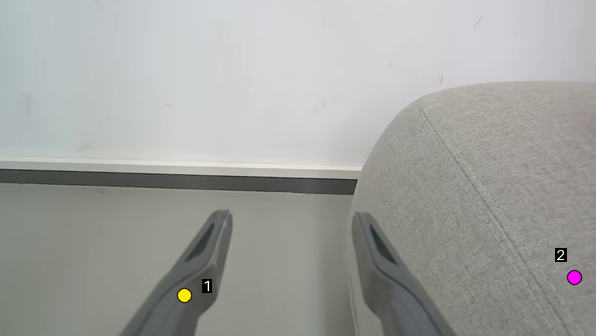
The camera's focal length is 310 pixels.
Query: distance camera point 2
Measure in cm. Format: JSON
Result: {"value_cm": 12.7}
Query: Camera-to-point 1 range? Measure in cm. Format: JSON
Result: {"value_cm": 7.6}
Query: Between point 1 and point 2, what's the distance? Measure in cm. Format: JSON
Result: {"value_cm": 16.0}
